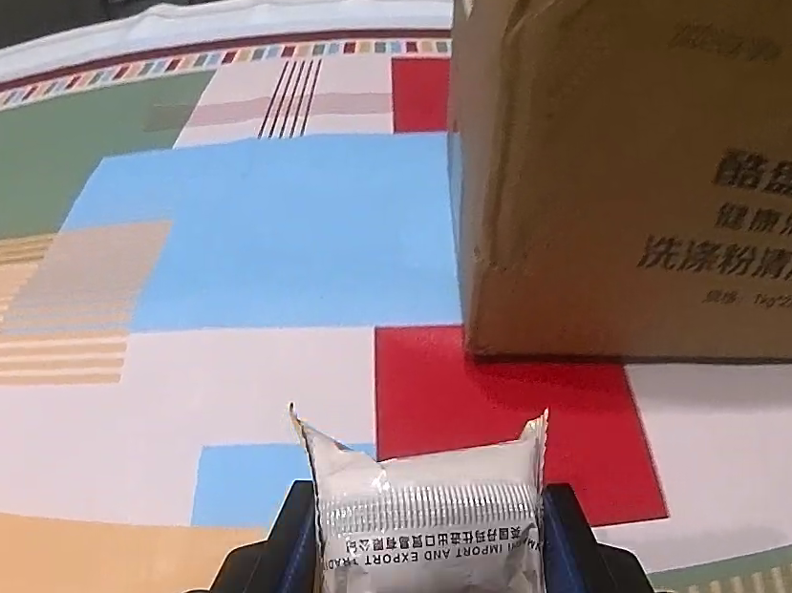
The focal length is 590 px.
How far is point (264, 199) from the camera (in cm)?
28.1
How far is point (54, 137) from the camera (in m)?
0.337
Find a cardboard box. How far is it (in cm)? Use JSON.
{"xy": [711, 145], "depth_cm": 14.4}
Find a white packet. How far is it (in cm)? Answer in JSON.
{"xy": [429, 533], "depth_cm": 10.0}
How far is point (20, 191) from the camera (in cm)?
29.4
